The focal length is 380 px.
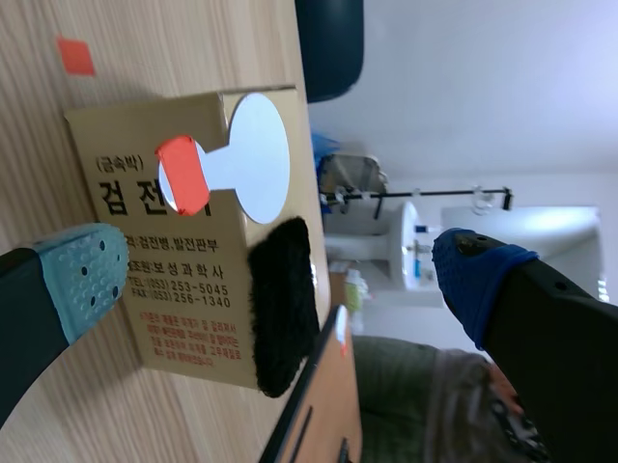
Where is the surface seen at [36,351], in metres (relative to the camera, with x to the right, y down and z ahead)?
(-0.062, 0.027, 0.083)

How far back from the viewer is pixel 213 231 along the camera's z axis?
0.199m

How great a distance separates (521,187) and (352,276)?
1.171 meters

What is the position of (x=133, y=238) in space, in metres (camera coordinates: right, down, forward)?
(-0.106, 0.006, 0.220)

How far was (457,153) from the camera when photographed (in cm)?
208.7

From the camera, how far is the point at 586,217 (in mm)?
2169

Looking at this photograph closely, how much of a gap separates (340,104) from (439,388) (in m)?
1.256

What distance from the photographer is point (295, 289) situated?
0.232 meters

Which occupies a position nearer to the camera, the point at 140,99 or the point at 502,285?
the point at 502,285

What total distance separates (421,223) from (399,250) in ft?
1.372

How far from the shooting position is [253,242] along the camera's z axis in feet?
0.661

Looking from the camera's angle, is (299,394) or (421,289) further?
(421,289)

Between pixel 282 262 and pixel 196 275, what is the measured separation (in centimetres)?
4.9

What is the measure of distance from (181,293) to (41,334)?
0.141 metres

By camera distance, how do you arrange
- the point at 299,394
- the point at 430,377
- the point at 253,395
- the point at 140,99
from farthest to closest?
the point at 430,377 > the point at 299,394 > the point at 253,395 > the point at 140,99

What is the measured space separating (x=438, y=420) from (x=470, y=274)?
1.103m

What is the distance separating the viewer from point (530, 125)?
1760 millimetres

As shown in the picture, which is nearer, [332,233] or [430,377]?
[430,377]

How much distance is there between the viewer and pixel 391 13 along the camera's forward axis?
48.30 inches

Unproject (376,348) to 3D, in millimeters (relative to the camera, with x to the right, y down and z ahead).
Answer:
(198, 387, 1220)

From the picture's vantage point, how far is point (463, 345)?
2.200 meters

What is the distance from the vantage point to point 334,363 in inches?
27.78

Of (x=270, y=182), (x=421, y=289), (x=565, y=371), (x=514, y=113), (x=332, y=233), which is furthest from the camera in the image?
(x=332, y=233)
